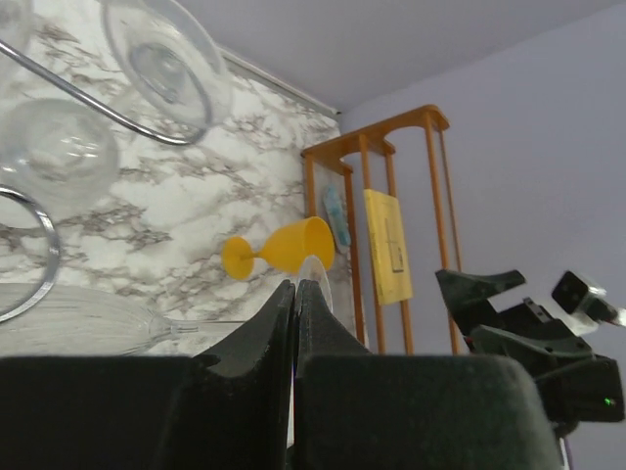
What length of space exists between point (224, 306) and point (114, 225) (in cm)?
20.9

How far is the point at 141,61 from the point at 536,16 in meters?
0.850

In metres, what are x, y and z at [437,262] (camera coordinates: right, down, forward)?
(0.292, 0.055, 0.925)

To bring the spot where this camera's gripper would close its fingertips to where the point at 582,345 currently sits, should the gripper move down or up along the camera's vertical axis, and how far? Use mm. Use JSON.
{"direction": "down", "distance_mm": 86}

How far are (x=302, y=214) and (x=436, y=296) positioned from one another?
38.4 cm

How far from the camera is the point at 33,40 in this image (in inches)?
17.39

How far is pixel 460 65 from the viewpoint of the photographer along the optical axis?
2.929 ft

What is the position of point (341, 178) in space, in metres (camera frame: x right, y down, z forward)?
(0.065, -0.157, 0.984)

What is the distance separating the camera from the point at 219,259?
0.619m

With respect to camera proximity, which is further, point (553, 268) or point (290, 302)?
point (553, 268)

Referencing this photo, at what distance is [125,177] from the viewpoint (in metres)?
0.507

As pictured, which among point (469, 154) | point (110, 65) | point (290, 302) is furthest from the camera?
point (469, 154)

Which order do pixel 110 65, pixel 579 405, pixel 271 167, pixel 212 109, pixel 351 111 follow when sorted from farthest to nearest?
1. pixel 351 111
2. pixel 271 167
3. pixel 110 65
4. pixel 579 405
5. pixel 212 109

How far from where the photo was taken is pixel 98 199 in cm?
47.3

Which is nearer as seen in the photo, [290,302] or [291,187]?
[290,302]

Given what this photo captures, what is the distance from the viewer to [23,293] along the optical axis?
0.393m

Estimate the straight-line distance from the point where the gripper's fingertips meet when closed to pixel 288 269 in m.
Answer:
0.422

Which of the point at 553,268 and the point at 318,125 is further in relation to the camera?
the point at 318,125

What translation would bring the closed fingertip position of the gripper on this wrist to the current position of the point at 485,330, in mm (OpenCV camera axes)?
(168, 67, 213)

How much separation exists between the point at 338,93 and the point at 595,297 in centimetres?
73.7

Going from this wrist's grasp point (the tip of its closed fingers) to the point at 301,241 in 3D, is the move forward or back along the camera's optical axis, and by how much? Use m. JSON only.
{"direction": "forward", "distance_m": 0.388}

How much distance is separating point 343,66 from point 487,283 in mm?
596

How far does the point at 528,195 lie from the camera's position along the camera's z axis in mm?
815

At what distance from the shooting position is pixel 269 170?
0.760 m

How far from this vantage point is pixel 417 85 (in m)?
0.961

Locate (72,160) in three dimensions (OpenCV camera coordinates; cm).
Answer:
(-29.2, -9.6, 45.5)

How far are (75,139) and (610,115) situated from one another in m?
0.914
